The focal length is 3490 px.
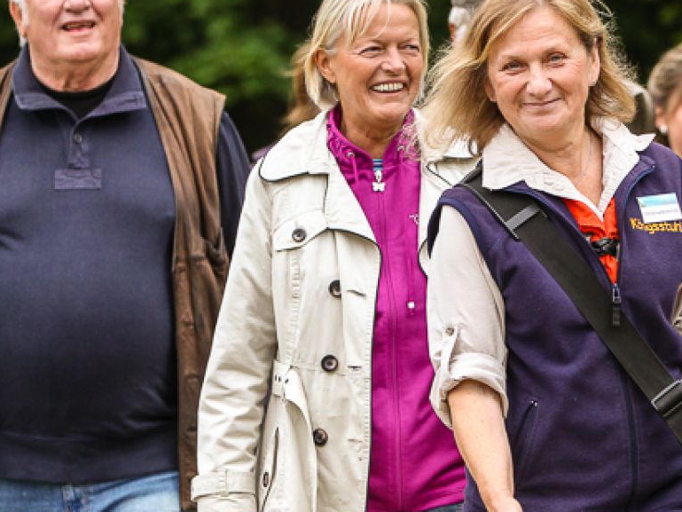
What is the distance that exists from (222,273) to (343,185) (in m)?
0.87

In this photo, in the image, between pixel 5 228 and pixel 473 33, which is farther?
pixel 5 228

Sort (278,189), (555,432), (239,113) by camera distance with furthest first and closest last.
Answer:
(239,113) → (278,189) → (555,432)

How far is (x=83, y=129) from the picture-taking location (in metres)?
9.56

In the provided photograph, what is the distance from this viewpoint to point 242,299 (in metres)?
8.80

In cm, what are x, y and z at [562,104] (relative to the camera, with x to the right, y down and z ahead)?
(49, -34, 770)

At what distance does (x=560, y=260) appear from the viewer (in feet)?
24.5

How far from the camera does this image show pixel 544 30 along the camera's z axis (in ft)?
25.2

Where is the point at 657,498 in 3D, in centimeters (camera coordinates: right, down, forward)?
(68, 52, 751)

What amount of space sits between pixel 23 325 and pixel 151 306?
0.36 m

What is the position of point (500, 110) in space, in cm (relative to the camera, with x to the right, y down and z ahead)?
(36, -33, 793)

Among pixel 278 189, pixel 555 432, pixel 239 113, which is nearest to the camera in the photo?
pixel 555 432

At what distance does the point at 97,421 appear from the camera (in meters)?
9.29

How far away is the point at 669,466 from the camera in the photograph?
24.6 feet

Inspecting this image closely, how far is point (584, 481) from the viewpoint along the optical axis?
7408 millimetres

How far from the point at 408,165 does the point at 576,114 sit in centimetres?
139

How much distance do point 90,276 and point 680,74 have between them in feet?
12.7

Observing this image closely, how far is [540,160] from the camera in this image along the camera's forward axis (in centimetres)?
778

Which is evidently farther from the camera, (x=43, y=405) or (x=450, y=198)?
(x=43, y=405)

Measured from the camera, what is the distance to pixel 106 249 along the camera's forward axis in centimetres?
930

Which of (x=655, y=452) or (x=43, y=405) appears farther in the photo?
(x=43, y=405)

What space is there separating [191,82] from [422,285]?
1565mm

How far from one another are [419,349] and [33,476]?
122 cm
